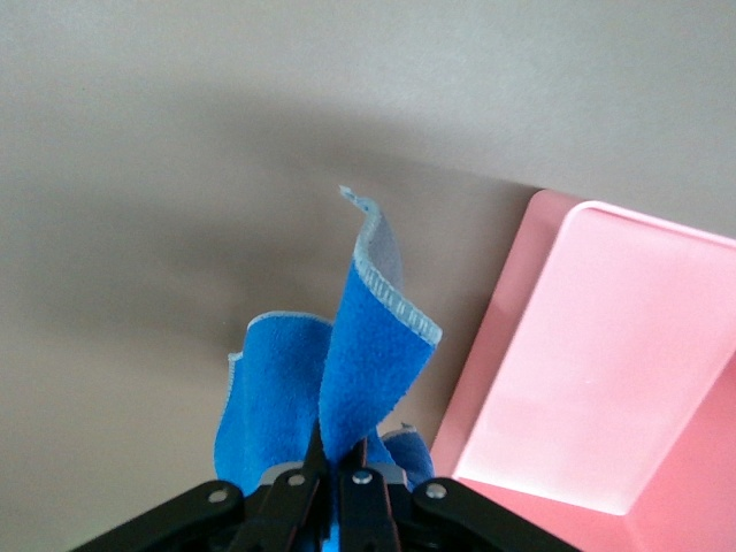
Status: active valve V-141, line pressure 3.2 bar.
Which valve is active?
V-141
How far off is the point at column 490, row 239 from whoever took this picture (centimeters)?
37.0 cm
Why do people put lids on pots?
A lid keeps heat and steam in, so food cooks faster.
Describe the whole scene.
A black gripper with visible screws reaches in from the bottom edge, pinching a bunched-up blue cloth with lighter stitched edges. On the right is part of a pink, open container. The background is a plain greyish surface with a soft shadow across it.
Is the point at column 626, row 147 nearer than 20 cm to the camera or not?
no
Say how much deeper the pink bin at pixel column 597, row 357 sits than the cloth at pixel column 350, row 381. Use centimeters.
25.4 cm
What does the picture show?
A black gripper is holding a blue cloth next to a pink container on a plain pale surface.
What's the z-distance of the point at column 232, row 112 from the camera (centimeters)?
34.5 cm
